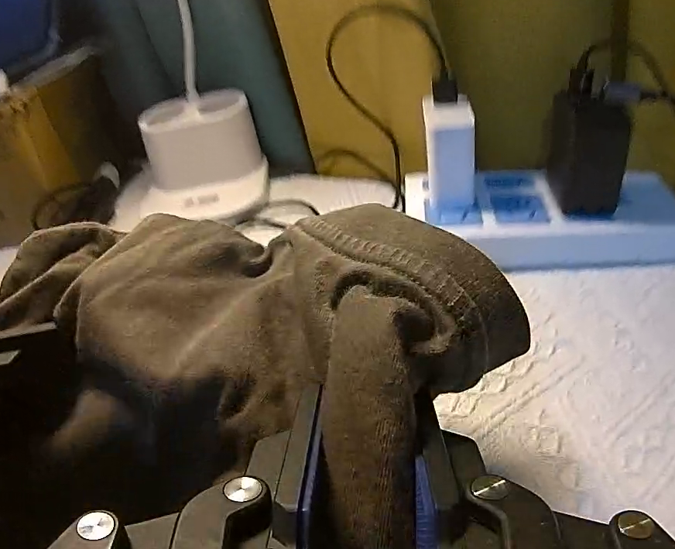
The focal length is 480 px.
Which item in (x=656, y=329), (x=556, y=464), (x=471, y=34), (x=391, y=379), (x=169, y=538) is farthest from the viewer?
(x=471, y=34)

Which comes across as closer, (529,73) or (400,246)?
(400,246)

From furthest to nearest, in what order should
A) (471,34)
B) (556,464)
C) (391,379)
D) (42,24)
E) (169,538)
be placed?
(42,24) → (471,34) → (556,464) → (391,379) → (169,538)

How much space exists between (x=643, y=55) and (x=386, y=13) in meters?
0.154

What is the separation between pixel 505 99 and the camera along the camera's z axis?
0.896 feet

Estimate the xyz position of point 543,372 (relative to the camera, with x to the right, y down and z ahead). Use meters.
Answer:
(0.101, 0.048, 0.216)

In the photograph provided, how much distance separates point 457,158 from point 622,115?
0.098 meters

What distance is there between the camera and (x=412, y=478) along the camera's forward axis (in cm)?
9.2

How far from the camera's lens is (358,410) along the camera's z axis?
0.324ft

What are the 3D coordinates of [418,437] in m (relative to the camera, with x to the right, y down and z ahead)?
(0.017, 0.035, 0.098)

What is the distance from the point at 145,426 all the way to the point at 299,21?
0.863 ft

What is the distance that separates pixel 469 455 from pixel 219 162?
0.325 m

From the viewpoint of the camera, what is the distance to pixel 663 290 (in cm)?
23.5

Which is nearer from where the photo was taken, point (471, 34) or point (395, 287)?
point (395, 287)

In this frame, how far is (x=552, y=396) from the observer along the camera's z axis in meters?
0.205

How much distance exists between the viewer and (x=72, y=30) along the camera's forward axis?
1.001 ft

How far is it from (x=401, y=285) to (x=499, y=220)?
16.8 cm

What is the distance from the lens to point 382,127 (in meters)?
0.324

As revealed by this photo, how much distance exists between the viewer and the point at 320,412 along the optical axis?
0.338ft

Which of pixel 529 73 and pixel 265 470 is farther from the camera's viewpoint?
pixel 529 73

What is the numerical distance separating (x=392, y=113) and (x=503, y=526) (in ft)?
0.932

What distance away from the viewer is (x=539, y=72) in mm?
256

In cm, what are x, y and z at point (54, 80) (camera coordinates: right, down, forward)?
(-23.8, -16.0, 32.3)
